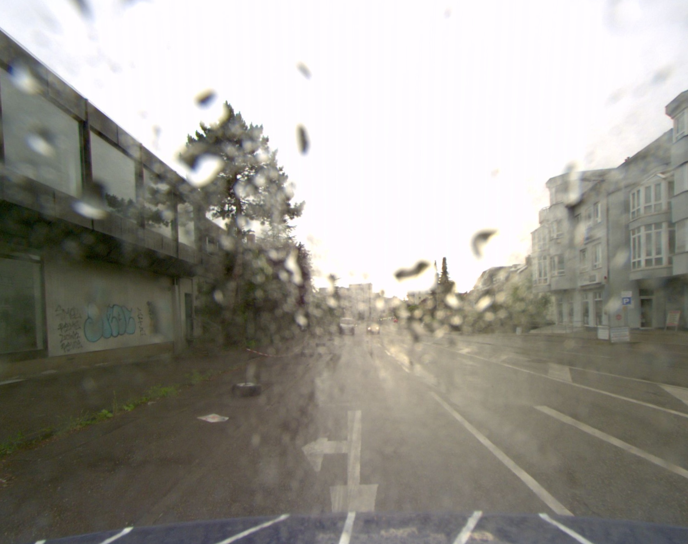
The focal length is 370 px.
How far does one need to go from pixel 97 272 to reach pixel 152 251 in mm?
1788

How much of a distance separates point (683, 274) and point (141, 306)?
2555 cm

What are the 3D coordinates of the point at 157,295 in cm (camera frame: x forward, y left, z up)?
(1605, 788, -106)

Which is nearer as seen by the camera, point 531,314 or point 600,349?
point 600,349

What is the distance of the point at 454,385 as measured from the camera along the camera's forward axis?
29.4 ft

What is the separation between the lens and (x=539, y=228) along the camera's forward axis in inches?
1290

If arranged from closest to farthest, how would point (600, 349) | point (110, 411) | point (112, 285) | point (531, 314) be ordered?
point (110, 411), point (112, 285), point (600, 349), point (531, 314)

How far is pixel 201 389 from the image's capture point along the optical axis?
30.1ft

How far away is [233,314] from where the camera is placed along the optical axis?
20134 millimetres

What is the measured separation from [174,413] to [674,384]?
1062cm

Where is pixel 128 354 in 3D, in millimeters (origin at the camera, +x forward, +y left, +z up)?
(13576, 7871, -3061)

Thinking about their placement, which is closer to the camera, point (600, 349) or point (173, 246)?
point (173, 246)

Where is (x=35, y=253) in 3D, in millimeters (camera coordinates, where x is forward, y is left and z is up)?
(10095, 8045, 416)

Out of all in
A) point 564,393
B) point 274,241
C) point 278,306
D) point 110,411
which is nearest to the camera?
point 110,411

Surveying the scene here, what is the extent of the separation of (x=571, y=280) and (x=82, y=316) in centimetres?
3094

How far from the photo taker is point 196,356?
53.3 ft

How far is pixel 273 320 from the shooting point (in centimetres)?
2720

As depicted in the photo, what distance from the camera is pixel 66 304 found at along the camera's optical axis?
1093 centimetres

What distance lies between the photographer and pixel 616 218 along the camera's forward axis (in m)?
23.4

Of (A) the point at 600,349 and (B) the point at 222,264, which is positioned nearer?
(A) the point at 600,349

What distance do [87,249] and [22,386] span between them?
150 inches

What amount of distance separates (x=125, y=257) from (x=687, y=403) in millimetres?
14679

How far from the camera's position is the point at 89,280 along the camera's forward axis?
12001 millimetres
